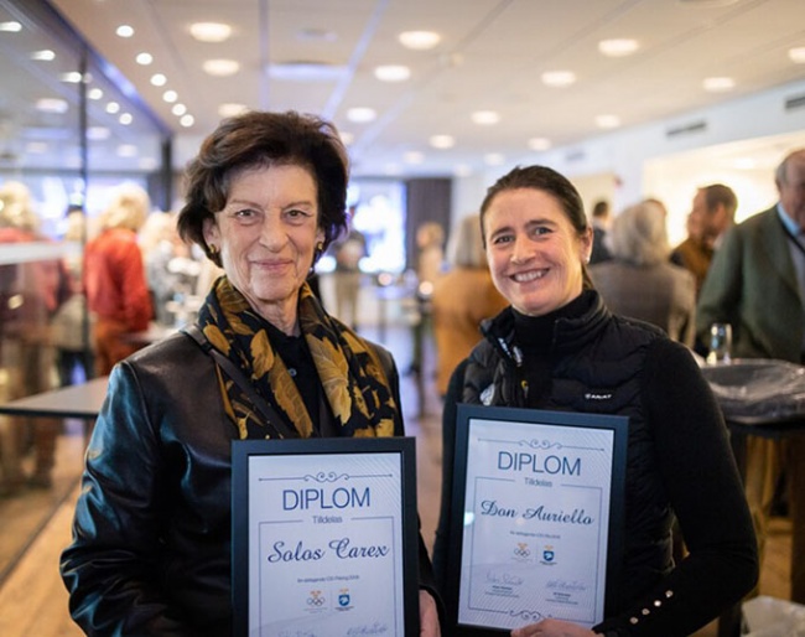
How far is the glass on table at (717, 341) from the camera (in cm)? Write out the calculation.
Edge pixels: (720, 323), (718, 364)
Real span ≈ 16.6 cm
Span in the image = √((720 - 718)² + (364 - 323)²) = 41 px
Focal length ≈ 860 px
Distance = focal length · real span / span in the image = 860 · 16.6 / 41 = 348.2 cm
